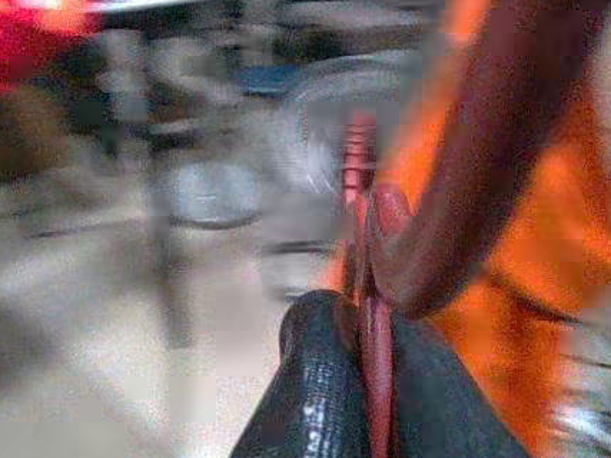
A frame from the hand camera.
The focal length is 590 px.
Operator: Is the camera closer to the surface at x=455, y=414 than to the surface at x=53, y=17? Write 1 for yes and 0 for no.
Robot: 1
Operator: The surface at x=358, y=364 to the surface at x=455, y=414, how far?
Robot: 0.6 inches
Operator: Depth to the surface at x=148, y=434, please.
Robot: 37.5 inches
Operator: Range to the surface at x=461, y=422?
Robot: 2.5 inches
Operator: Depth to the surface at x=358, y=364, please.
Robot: 2.9 inches
